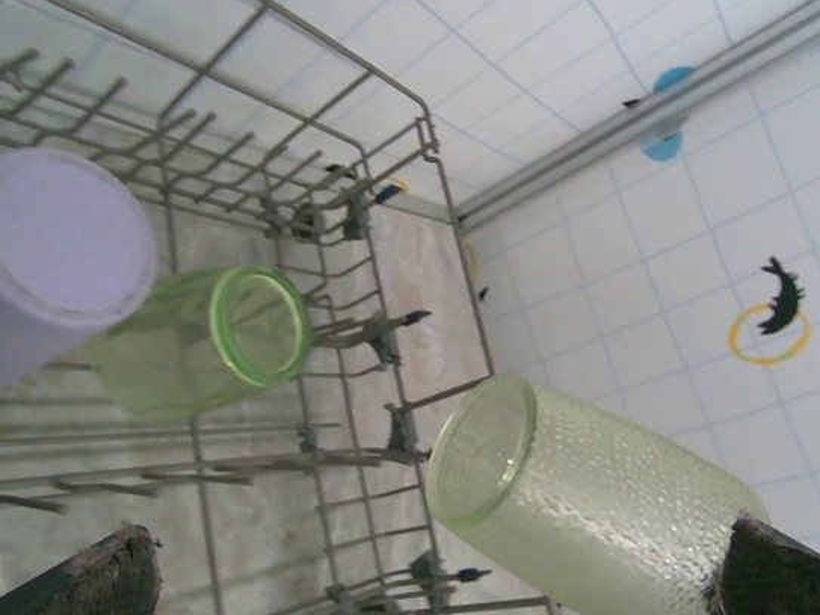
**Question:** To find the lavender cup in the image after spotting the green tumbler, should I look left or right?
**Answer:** Left

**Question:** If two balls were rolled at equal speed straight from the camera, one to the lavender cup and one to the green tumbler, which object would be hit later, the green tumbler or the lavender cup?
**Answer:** The green tumbler

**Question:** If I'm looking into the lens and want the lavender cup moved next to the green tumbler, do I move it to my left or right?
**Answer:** Left

